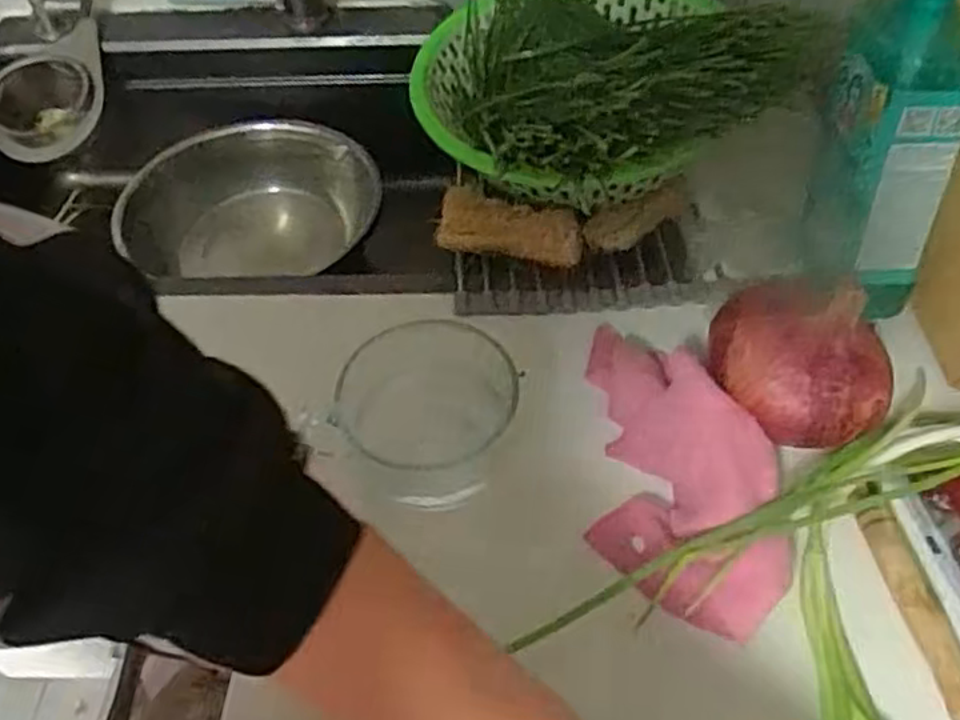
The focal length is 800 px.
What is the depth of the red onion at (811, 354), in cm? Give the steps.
Edge pixels: (706, 364), (891, 364)
Real size ~ 11.5 cm
Apparent size = 891 - 706 = 185 px
Distance from the camera = focal length * real size / apparent size = 800 * 11.5 / 185 = 49.7 cm
